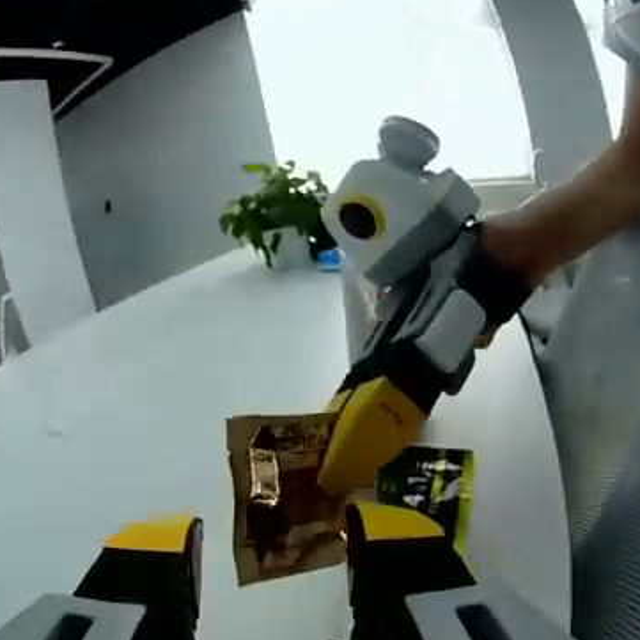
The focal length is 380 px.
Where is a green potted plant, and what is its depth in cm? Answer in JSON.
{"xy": [273, 218], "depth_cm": 106.5}
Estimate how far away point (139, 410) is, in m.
0.486
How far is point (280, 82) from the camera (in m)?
2.220
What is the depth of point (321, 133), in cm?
228.5
